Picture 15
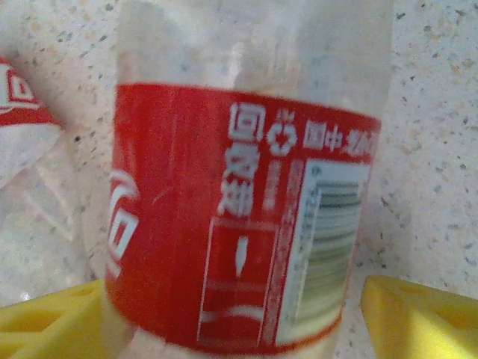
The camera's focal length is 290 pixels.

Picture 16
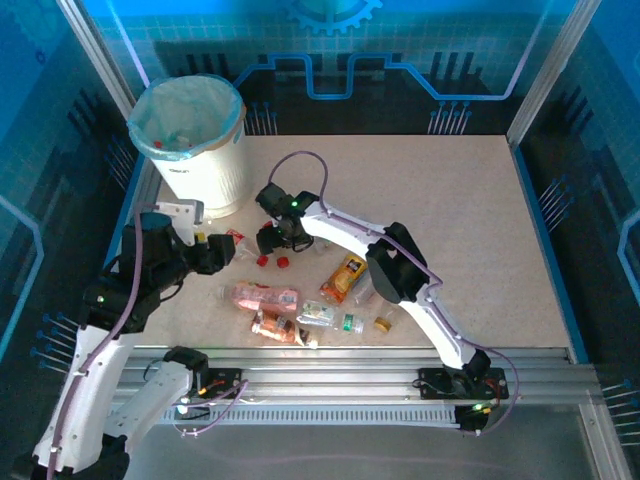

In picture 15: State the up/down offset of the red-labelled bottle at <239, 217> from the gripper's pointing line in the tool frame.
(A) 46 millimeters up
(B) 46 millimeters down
(A) 46 millimeters up
